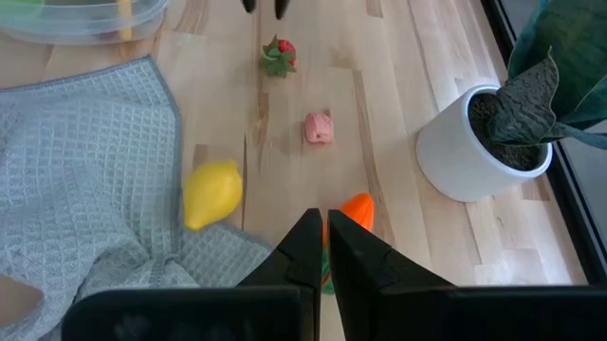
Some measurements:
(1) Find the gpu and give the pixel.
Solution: I can't tell, because I don't see any gpu.
(2) Locate the yellow lemon with one point.
Solution: (211, 193)
(3) Tell me the distance from the viewpoint to the white pot. Answer in a sentence.
Solution: The camera's distance to the white pot comes out to 26.8cm.
